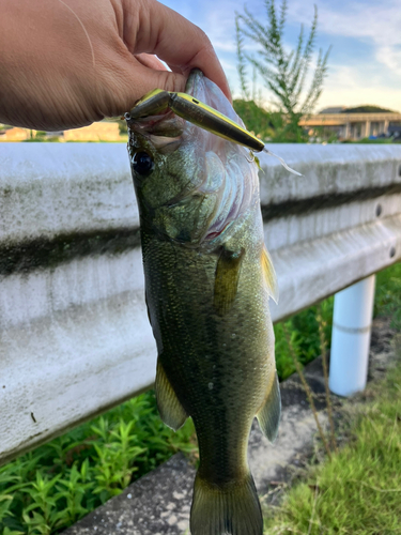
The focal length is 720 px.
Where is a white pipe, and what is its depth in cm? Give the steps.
Location: (351, 337)
Edge pixels: (344, 395), (360, 280)
Size in the image = √((360 - 344)² + (395 - 280)²) = 116 px
True size ≈ 38.0 cm
Distance from the camera = focal length · true size / size in the image = 720 · 38.0 / 116 = 235.9 cm
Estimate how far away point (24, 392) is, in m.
1.196
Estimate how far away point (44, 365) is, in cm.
122.6
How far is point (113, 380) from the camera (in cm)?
133.1
